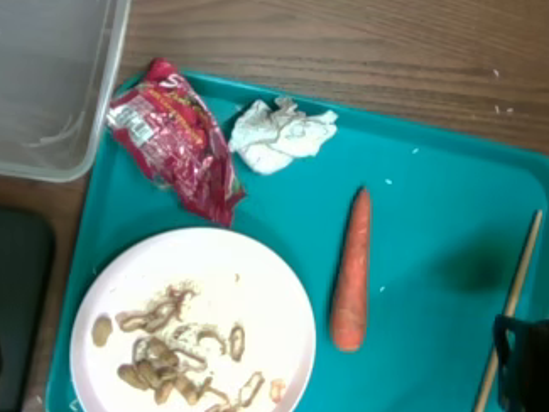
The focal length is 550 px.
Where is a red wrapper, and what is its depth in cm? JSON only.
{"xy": [163, 125], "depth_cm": 40.9}
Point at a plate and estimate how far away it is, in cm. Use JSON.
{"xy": [208, 260], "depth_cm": 42.8}
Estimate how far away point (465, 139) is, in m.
0.474
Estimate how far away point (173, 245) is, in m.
0.419
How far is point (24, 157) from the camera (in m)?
0.406
